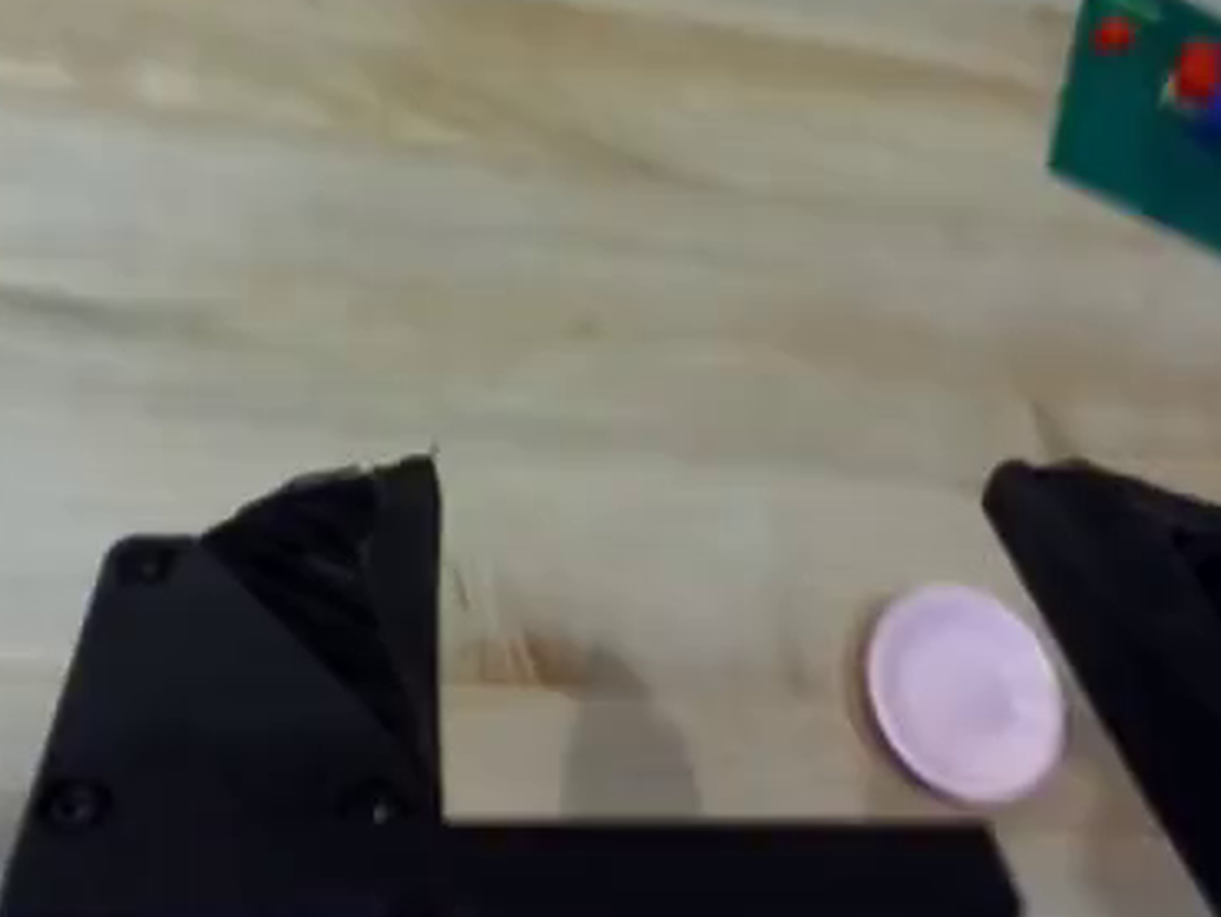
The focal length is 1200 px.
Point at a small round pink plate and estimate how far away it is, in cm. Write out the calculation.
Position in the image: (964, 690)
Endpoints: (883, 612), (1044, 773)
Size in pixels = sqrt((1044 - 883)^2 + (773 - 612)^2) = 228 px
True size ≈ 8.1 cm
Distance from the camera = focal length * true size / size in pixels = 1200 * 8.1 / 228 = 42.6 cm
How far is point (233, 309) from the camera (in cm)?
45.4
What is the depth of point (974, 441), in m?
0.505
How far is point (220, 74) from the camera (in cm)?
49.6
